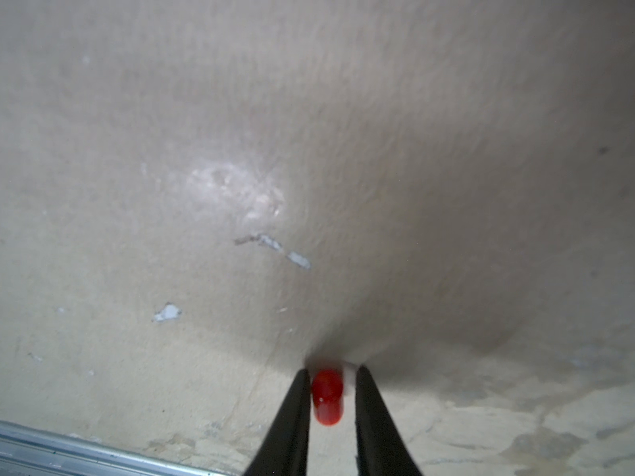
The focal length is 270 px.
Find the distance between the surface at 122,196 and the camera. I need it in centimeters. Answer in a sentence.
Relative to the camera, the surface at 122,196 sits at a depth of 7.6 cm.
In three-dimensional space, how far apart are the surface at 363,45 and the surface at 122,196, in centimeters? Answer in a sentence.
Measured point to point, the surface at 363,45 and the surface at 122,196 are 7.1 cm apart.
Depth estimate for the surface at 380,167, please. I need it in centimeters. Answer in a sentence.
Measured from the camera, the surface at 380,167 is 6.2 cm away.
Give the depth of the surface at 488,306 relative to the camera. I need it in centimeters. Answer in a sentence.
The distance from the camera to the surface at 488,306 is 7.5 cm.
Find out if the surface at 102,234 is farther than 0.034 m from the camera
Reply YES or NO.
YES
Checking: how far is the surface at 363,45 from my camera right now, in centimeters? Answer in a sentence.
From the lens, the surface at 363,45 is about 5.2 cm away.
